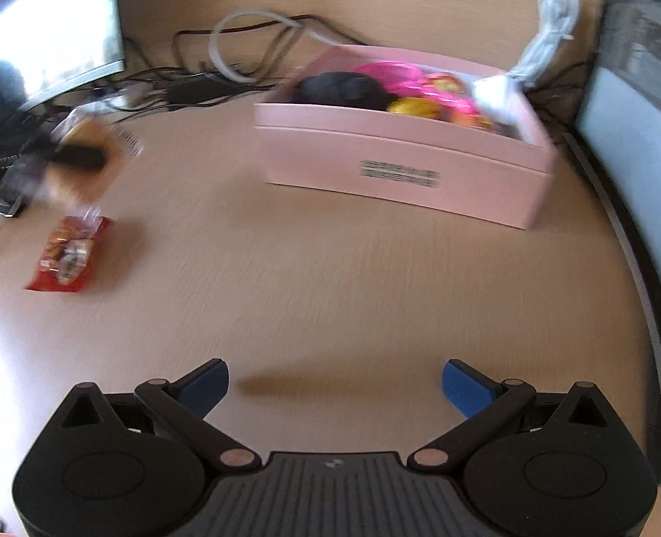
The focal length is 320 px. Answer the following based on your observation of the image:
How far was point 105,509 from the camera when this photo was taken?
0.107ft

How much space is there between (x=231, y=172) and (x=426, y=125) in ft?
0.53

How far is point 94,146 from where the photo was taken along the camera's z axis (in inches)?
6.05

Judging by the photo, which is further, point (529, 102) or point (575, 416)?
point (529, 102)

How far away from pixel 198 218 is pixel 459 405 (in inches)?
8.00

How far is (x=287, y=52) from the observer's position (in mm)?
371

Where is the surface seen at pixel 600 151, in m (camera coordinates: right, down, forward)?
(0.254, -0.114, 0.218)

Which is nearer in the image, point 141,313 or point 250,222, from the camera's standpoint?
point 141,313

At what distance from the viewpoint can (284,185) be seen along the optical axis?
241 millimetres

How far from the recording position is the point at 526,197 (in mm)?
185

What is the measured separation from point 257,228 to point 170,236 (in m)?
0.07

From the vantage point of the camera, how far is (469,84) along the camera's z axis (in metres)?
0.29

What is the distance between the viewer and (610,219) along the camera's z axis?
0.20 metres

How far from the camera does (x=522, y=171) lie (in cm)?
17.3

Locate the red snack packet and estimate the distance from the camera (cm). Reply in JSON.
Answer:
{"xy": [70, 255], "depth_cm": 19.1}

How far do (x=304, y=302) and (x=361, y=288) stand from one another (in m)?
0.03

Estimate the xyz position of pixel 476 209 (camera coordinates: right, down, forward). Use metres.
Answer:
(0.099, -0.041, 0.206)

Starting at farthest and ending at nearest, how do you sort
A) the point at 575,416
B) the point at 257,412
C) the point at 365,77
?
the point at 365,77, the point at 257,412, the point at 575,416
